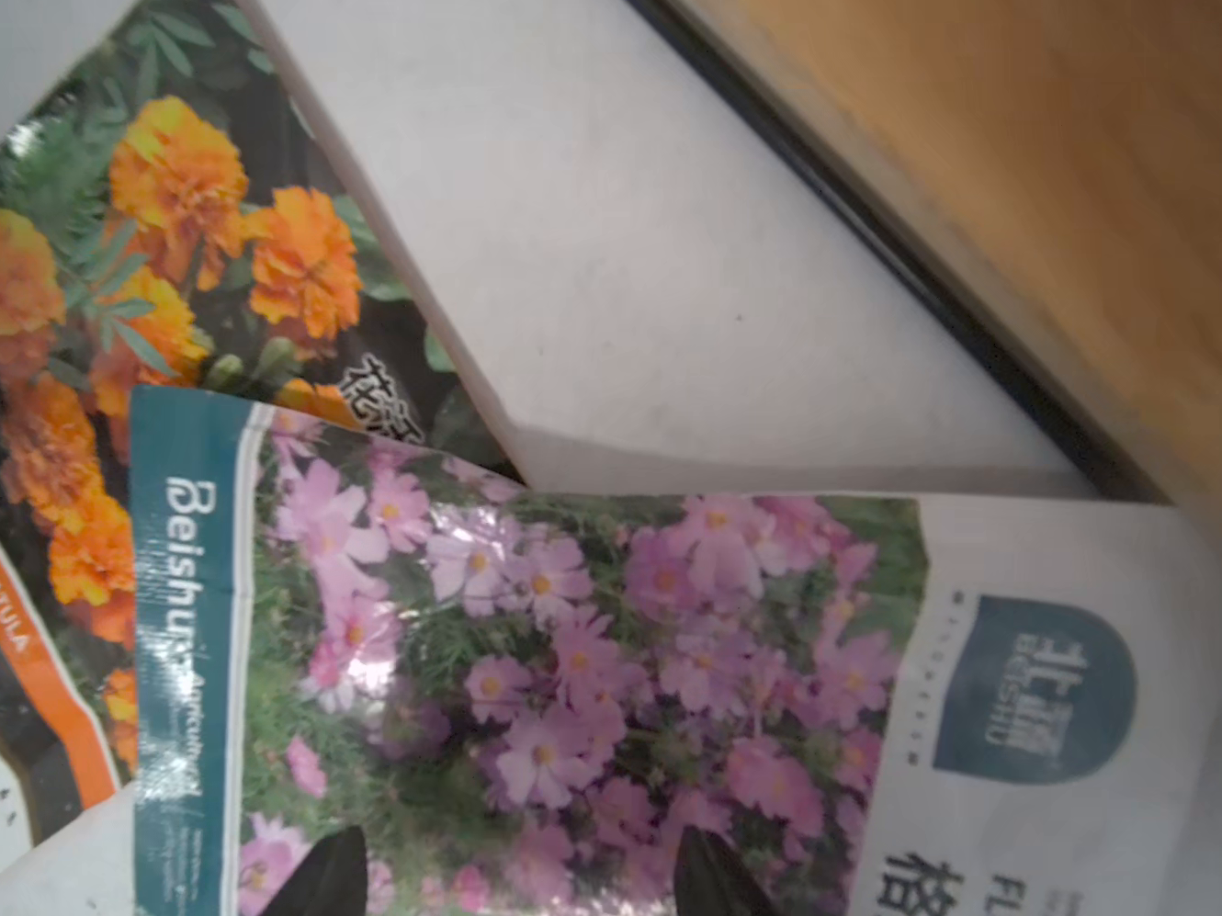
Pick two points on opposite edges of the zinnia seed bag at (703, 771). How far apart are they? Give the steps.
Real size ≈ 16.9 cm
Edge pixels: (140, 704), (1178, 829)
Size in pixels = √((1178 − 140)² + (829 − 704)²) = 1045 px
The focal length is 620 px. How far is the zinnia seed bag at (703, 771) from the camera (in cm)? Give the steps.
Distance = focal length × real size / size in pixels = 620 × 16.9 / 1045 = 10.0 cm
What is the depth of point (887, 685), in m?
0.09
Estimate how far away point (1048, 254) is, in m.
0.09
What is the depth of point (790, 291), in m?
0.10
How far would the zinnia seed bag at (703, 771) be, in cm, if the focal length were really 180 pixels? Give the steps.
Distance = focal length × real size / size in pixels = 180 × 16.9 / 1045 = 2.9 cm
